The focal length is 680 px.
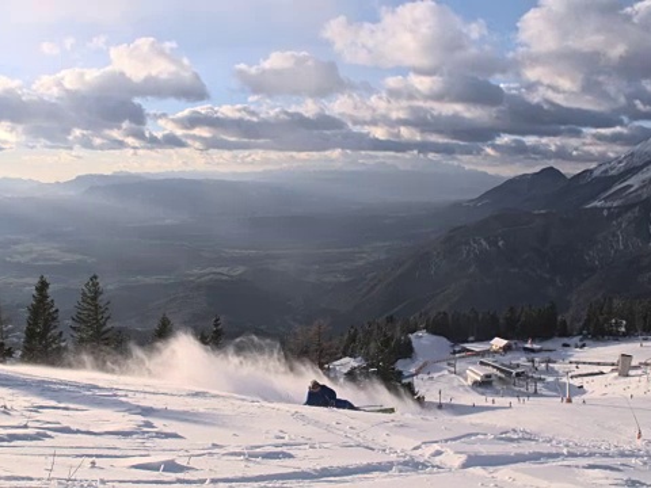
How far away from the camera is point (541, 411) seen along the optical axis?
2772cm

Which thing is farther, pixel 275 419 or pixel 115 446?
pixel 275 419

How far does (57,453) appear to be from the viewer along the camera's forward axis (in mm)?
11048

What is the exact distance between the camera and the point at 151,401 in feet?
59.6

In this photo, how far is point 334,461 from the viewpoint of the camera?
12.5 metres

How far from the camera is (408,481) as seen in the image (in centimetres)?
1153

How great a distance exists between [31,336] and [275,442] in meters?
34.4

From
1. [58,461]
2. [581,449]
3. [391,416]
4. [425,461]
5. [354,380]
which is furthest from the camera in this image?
[354,380]

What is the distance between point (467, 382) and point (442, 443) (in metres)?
61.6

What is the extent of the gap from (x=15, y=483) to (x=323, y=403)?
58.1 feet

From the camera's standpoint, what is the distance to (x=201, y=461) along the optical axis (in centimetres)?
1162

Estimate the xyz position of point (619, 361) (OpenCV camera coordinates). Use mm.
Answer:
(32297, 12917, 75527)

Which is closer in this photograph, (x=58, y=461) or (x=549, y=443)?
(x=58, y=461)

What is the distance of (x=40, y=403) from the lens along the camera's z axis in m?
16.2

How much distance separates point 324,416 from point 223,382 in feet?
39.2

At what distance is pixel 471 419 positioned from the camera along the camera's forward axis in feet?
73.4

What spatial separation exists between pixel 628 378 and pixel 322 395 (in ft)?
171

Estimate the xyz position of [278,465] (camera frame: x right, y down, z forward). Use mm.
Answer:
(-806, 3814, 11707)

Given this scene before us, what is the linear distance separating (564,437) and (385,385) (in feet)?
119

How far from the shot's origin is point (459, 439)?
1610cm

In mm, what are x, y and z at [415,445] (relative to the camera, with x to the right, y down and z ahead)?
(1984, 4436, 15041)

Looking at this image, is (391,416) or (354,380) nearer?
(391,416)

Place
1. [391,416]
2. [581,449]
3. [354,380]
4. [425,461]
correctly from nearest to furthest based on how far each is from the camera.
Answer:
[425,461] < [581,449] < [391,416] < [354,380]
